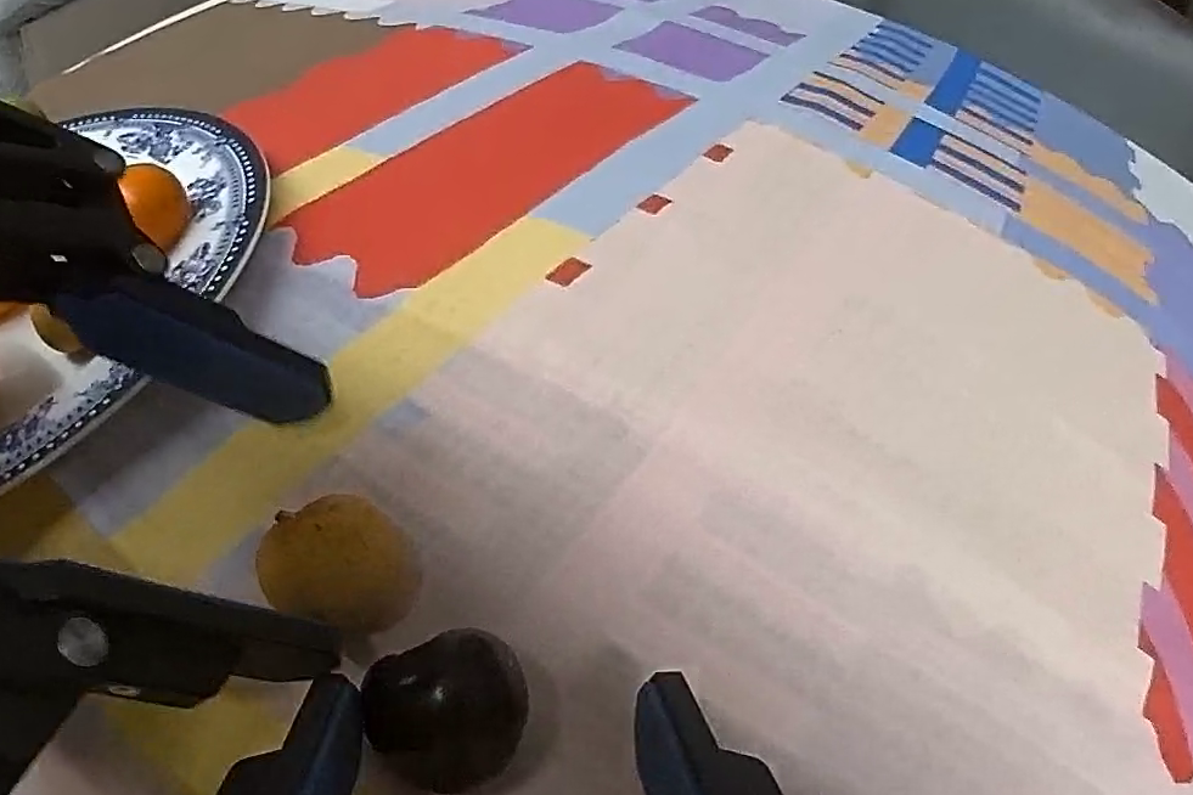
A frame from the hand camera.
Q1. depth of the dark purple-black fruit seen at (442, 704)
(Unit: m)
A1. The dark purple-black fruit seen at (442, 704) sits about 0.111 meters away.

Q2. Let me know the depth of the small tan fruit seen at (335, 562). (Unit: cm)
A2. Around 12.7 centimeters.

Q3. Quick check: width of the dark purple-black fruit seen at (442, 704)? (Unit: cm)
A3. My estimate is 2.7 centimeters.

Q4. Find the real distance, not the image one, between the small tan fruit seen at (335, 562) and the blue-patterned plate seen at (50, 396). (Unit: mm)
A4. Approximately 105 millimeters.

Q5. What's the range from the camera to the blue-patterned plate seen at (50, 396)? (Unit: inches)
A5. The depth is 6.7 inches.

